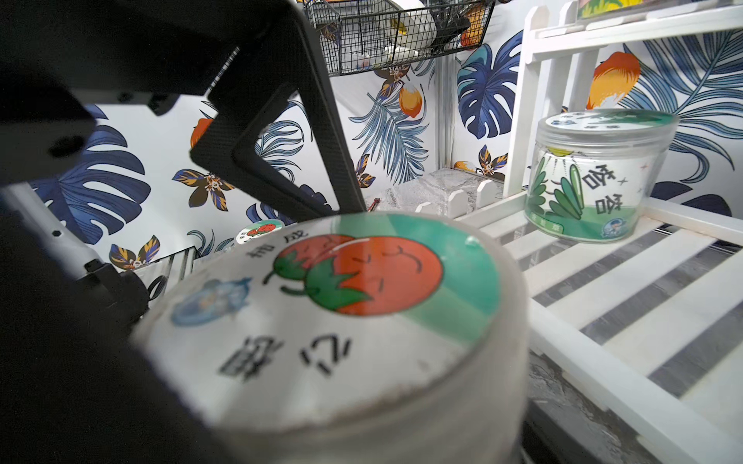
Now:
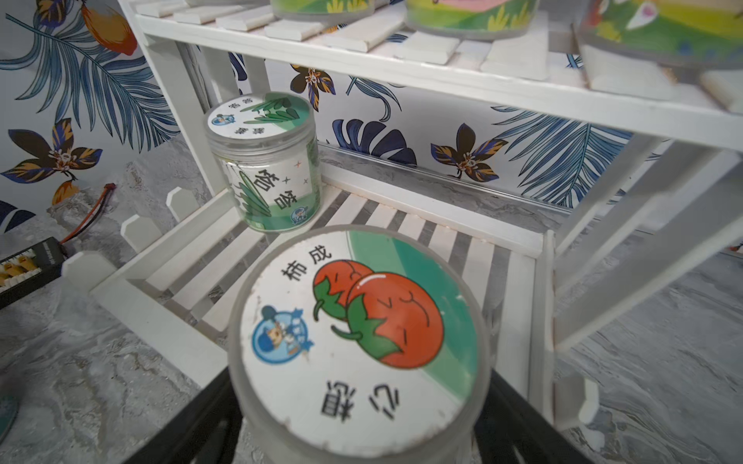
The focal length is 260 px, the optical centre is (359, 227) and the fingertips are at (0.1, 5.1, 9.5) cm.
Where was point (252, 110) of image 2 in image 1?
[592, 118]
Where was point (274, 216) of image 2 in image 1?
[584, 220]
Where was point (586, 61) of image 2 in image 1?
out of view
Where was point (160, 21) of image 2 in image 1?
[564, 36]
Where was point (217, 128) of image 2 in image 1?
[559, 126]
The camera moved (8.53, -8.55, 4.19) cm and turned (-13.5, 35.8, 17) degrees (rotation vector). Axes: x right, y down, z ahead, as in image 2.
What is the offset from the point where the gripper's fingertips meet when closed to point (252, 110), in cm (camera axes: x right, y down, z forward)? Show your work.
Match in image 1: (592, 118)
Lens distortion: small
Without the rotation = (592, 118) rotated by (13.5, -35.8, -17) degrees = (360, 39)
Parallax in x = 360 - 252 = 108 px
Pixels from centre = 360 - 359 = 1 px
Depth = (focal length * move right - pixels from centre * move ahead) / parallax = (260 * 8.53 - 1 * 4.19) / 108 = (2217.8 - 4.19) / 108 = 2213.61 / 108 = 20.5 cm
Right of the camera: about -8.5 cm
Down from the camera: about -8.6 cm
From the fingertips = (right, down, depth) - fingertips = (-8.5, -8.6, 20.5) - (0.1, 5.1, 9.5) = (-8.6, -13.7, 11.0) cm
Between the fingers? no
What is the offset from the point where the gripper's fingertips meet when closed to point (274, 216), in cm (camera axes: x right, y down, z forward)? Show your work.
Match in image 1: (584, 220)
Lens distortion: small
Without the rotation = (584, 220) rotated by (13.5, -35.8, -17) degrees = (371, 134)
Parallax in x = 371 - 274 = 97 px
Pixels from centre = 371 - 359 = 12 px
Depth = (focal length * move right - pixels from centre * move ahead) / parallax = (260 * 8.53 - 12 * 4.19) / 97 = (2217.8 - 50.28) / 97 = 2167.52 / 97 = 22.3 cm
Right of the camera = (x - centre x) * depth / focal length = (274 - 359) * 22.3 / 260 = -7.3 cm
Down from the camera = (y - centre y) * depth / focal length = (216 - 227) * 22.3 / 260 = -0.9 cm
From the fingertips = (right, down, depth) - fingertips = (-7.3, -0.9, 22.3) - (0.1, 5.1, 9.5) = (-7.4, -6.0, 12.8) cm
Between the fingers? no
